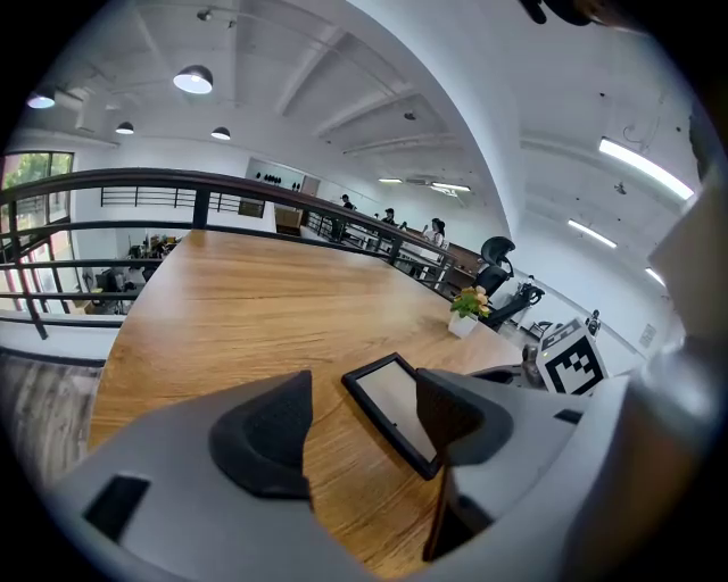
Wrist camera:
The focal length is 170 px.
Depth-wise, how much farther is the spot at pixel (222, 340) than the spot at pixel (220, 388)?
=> ~0.051 metres
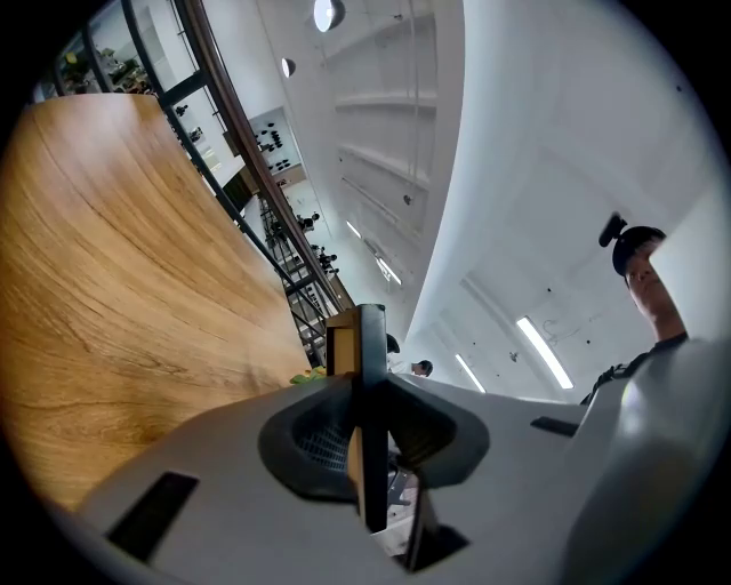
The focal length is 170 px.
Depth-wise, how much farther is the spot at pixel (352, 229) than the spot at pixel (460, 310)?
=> ~2.064 metres
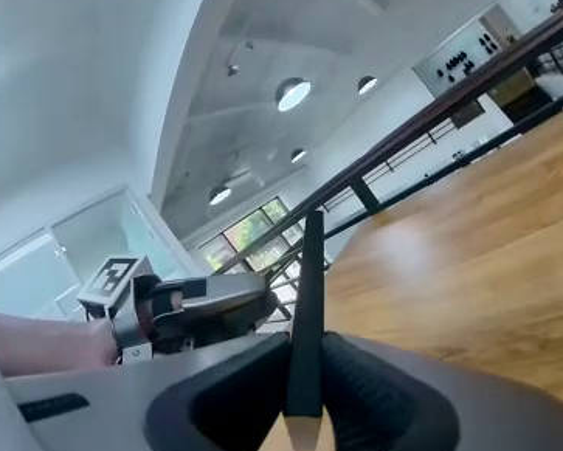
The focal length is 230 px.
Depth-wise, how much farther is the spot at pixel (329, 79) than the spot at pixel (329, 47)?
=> ~0.973 metres
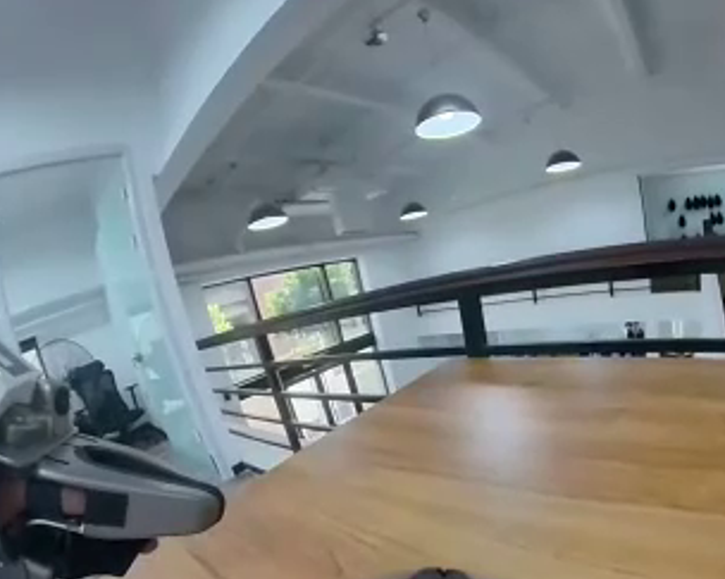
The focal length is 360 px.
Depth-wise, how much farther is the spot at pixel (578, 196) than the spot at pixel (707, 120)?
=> ~1.626 metres
